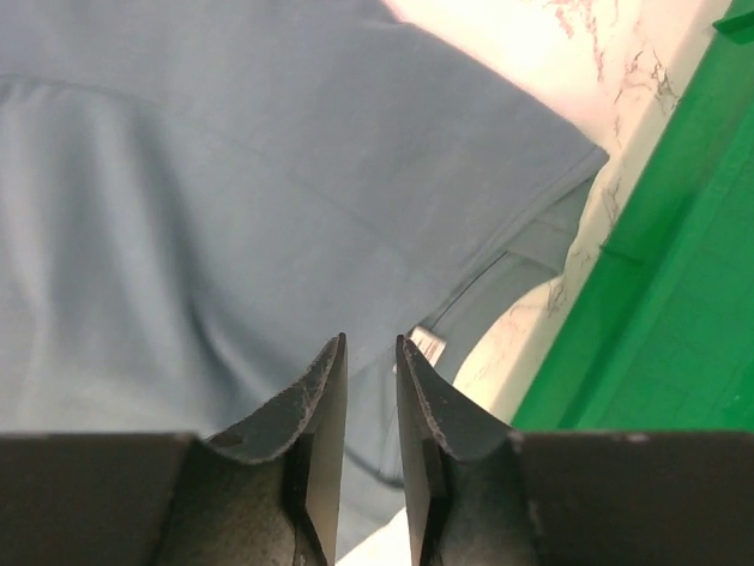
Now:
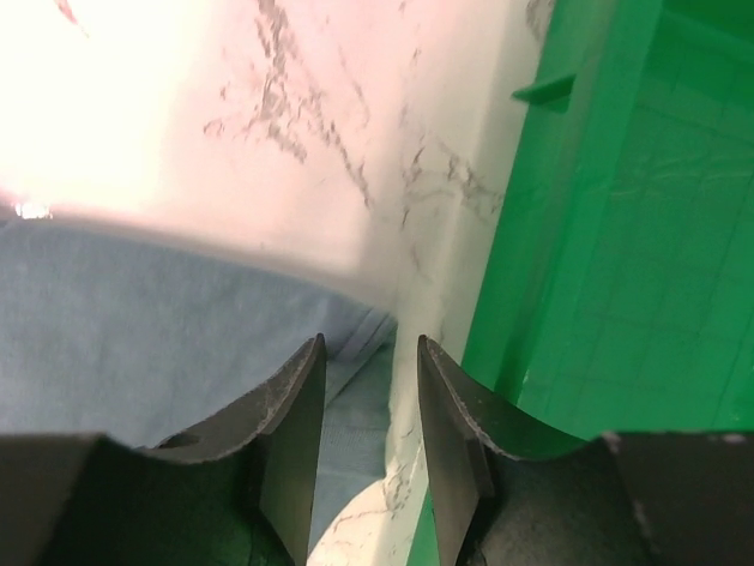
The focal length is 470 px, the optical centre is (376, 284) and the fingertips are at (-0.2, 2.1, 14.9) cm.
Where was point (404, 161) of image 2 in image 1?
[628, 57]
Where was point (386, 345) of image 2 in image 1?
[590, 179]
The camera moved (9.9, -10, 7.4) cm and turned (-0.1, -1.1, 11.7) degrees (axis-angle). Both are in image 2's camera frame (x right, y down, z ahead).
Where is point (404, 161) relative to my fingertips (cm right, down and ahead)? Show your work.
Same point in image 1: (628, 57)
Lens distortion: small
With the camera's turn undone = (628, 57) rotated by (0.1, 1.1, -11.7) degrees = (588, 6)
Parallax in x = 588 - 404 = 184 px
Pixels from centre = 588 - 376 = 212 px
Depth = (focal length * move right - pixels from centre * move ahead) / parallax = (470 * 9.9 - 212 * 7.4) / 184 = (4653 - 1568.8) / 184 = 3084.2 / 184 = 16.8 cm
Right of the camera = (x - centre x) * depth / focal length = (404 - 376) * 16.8 / 470 = 1.0 cm
Down from the camera = (y - centre y) * depth / focal length = (161 - 284) * 16.8 / 470 = -4.4 cm
Offset = (right, down, depth) - fingertips = (1.0, -4.4, 16.8) - (-0.2, 2.1, 14.9) = (1.2, -6.5, 1.9) cm
Between the fingers? no
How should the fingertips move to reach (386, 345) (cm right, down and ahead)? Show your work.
Same point in image 1: (590, 179)
Lens distortion: small
With the camera's turn undone = (590, 179) rotated by (0.1, 1.1, -11.7) degrees = (575, 135)
Parallax in y = 135 - 345 = -210 px
Pixels from centre = 135 - 284 = -149 px
Depth = (focal length * move down - pixels from centre * move ahead) / parallax = (470 * (-10) - (-149) * 7.4) / (-210) = (-4700 - (-1102.6)) / (-210) = -3597.4 / (-210) = 17.1 cm
Right of the camera = (x - centre x) * depth / focal length = (386 - 376) * 17.1 / 470 = 0.4 cm
Down from the camera = (y - centre y) * depth / focal length = (345 - 284) * 17.1 / 470 = 2.2 cm
Offset = (right, down, depth) - fingertips = (0.4, 2.2, 17.1) - (-0.2, 2.1, 14.9) = (0.6, 0.1, 2.2) cm
Between the fingers? maybe
